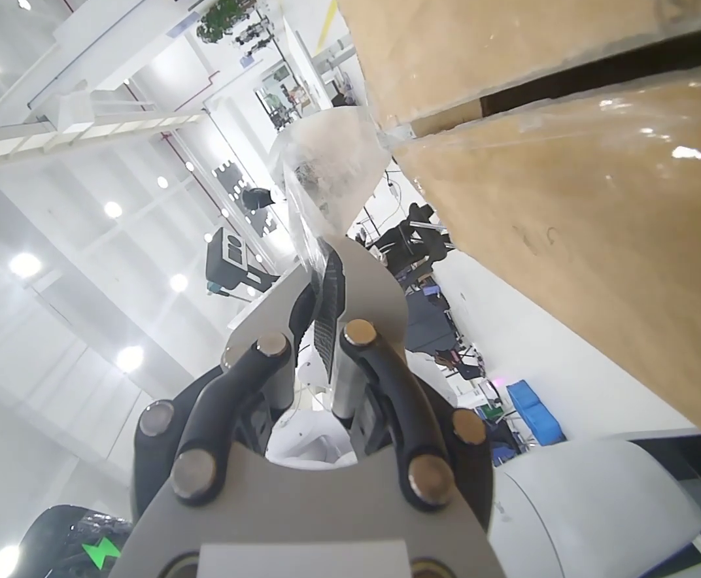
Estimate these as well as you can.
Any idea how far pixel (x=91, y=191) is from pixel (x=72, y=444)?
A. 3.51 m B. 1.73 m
A
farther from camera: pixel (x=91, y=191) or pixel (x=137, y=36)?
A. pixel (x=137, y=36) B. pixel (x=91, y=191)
B
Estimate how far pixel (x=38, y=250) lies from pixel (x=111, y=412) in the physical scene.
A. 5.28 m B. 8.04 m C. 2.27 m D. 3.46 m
C
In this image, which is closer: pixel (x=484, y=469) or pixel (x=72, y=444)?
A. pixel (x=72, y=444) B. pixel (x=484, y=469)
B
